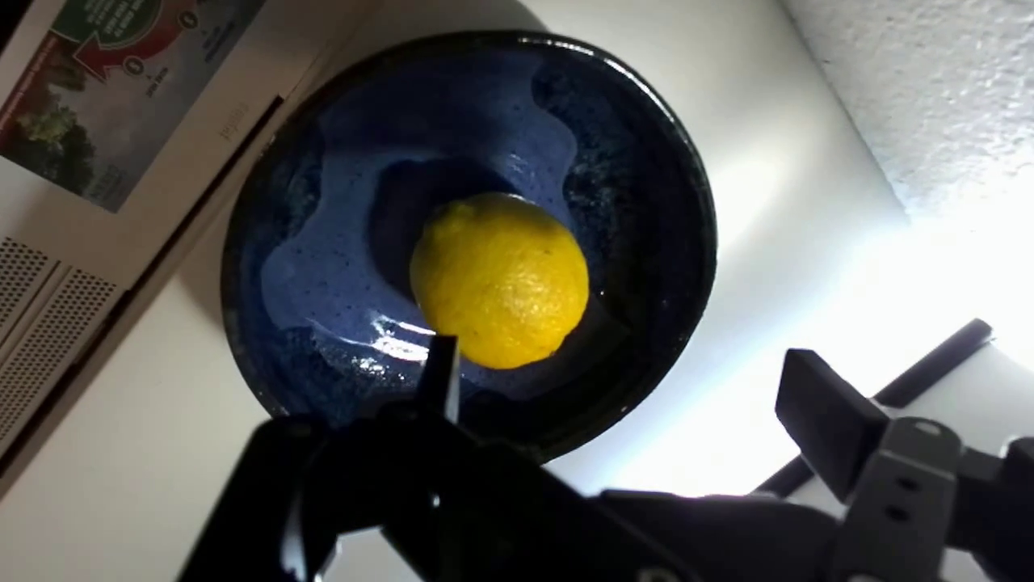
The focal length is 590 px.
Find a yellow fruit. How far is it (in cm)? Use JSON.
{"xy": [497, 265], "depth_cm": 20.9}
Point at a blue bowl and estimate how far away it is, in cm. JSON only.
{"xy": [475, 111], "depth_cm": 22.9}
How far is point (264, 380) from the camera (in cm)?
21.3
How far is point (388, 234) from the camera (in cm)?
25.1
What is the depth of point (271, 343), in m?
0.222
